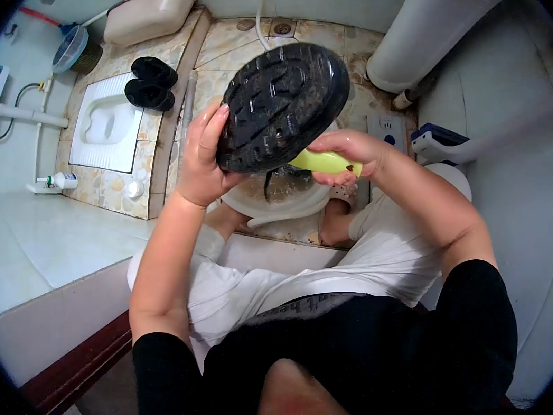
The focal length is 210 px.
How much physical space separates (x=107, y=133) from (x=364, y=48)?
1.22m

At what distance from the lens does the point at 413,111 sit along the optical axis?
0.57m

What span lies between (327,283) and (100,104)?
1.33 meters

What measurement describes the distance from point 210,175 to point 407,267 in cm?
33.6

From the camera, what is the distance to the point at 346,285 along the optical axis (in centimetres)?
31.9

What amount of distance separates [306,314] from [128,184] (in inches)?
27.78

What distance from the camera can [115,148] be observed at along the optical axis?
0.61 m

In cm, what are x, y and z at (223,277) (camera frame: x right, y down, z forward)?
(-9.9, 13.0, 37.0)

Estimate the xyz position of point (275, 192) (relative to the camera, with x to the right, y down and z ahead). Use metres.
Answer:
(-0.004, -0.042, 0.599)

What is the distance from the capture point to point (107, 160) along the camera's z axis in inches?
24.25

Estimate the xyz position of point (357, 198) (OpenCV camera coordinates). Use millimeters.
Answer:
(249, -27, 617)

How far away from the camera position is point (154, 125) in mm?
585

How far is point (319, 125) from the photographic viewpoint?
0.442 ft

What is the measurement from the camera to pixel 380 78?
527 millimetres

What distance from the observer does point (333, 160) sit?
267mm

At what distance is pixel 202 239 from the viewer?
0.40 meters

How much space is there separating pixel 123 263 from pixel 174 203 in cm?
18.1
